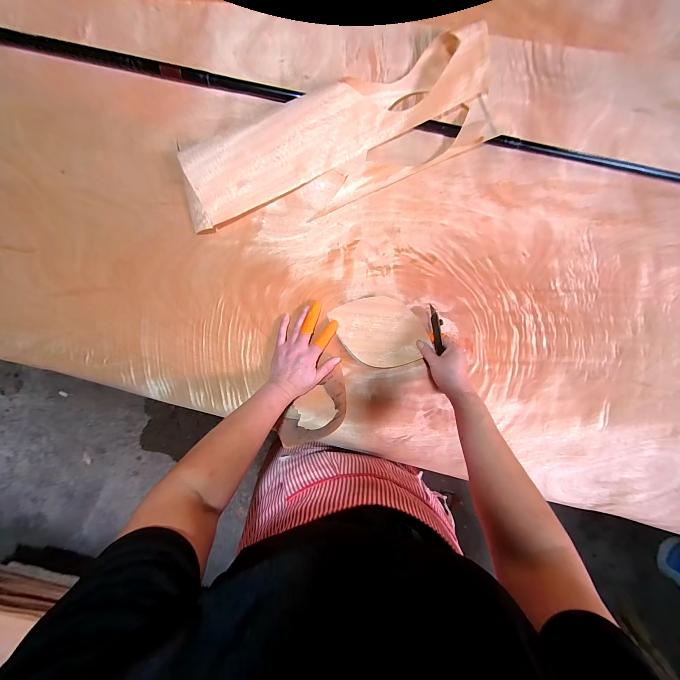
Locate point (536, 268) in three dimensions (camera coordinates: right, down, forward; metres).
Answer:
(0.357, -0.131, 0.525)

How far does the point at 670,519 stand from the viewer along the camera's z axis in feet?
1.875

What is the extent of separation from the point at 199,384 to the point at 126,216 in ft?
0.977

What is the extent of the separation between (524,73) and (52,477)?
6.328ft

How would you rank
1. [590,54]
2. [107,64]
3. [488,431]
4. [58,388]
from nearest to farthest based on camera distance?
[488,431], [107,64], [590,54], [58,388]

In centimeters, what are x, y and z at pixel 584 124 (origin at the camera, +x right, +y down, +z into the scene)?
(43.7, -38.5, 51.6)

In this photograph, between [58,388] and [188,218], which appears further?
[58,388]

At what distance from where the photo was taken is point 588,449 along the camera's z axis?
54.8 cm

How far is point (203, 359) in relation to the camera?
19.74 inches

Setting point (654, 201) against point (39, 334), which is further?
point (654, 201)

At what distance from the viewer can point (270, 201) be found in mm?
475

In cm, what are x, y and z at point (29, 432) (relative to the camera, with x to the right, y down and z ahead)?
(-124.1, 36.9, 115.3)

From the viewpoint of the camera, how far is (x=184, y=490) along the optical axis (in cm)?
29.4

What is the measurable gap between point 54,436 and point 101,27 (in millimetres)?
1388

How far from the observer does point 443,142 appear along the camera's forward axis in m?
0.493

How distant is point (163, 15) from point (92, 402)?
1.281 meters

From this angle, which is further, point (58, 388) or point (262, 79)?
point (58, 388)

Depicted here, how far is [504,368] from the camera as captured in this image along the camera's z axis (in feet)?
1.741

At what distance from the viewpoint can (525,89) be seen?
49.7 cm

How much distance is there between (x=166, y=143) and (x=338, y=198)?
283 mm

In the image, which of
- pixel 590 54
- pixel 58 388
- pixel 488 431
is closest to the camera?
pixel 488 431

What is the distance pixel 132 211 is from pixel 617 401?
3.026 ft

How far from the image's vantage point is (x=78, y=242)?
0.463 m
